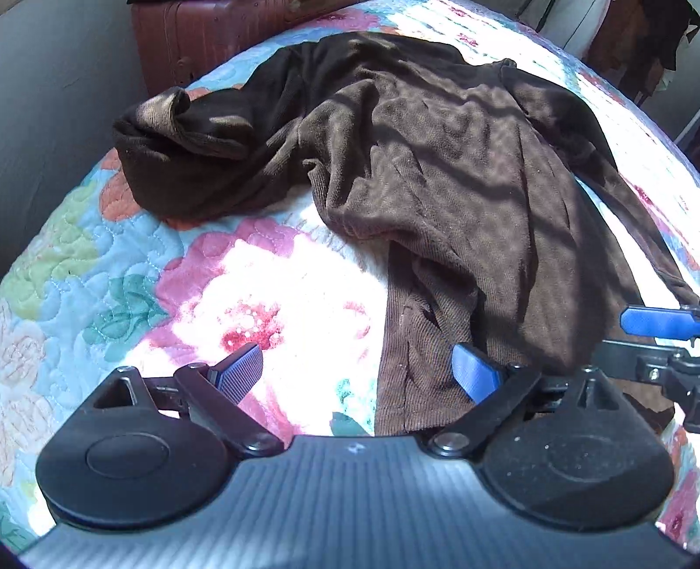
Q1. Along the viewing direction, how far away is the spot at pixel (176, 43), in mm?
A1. approx. 350 millimetres

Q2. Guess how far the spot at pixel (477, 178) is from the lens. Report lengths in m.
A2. approx. 0.28 metres

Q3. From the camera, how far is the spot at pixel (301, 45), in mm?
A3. approx. 310 millimetres

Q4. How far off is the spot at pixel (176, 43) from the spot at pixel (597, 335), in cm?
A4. approx. 64 centimetres

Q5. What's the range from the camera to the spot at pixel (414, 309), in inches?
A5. approx. 8 inches

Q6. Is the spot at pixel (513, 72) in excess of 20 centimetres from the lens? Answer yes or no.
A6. yes

